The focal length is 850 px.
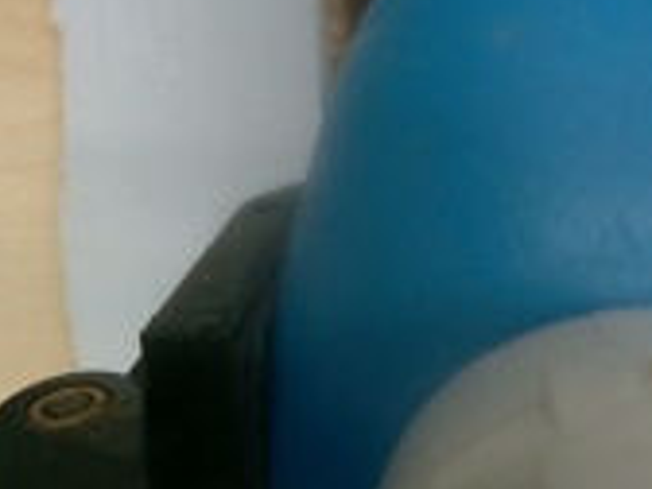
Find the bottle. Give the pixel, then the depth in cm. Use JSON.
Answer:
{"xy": [607, 110], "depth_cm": 6.8}

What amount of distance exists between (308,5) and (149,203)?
0.361 ft

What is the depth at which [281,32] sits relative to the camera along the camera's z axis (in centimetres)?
34.6

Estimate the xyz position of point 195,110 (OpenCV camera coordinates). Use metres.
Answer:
(-0.052, -0.056, 0.362)

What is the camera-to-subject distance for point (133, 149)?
1.226 feet

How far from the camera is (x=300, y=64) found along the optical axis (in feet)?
1.14

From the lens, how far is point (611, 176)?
2.61 inches

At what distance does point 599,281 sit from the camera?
2.55 inches

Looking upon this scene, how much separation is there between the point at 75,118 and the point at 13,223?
57mm

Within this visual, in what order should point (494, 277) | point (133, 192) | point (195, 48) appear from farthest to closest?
point (133, 192), point (195, 48), point (494, 277)

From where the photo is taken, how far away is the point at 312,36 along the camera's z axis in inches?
13.57

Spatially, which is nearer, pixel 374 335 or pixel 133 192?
pixel 374 335

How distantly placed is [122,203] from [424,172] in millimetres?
325

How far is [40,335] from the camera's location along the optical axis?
1.344 ft

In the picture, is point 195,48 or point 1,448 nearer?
point 1,448

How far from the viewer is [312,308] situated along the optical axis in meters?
0.08

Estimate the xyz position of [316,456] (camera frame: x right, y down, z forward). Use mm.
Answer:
(0, 19, 77)
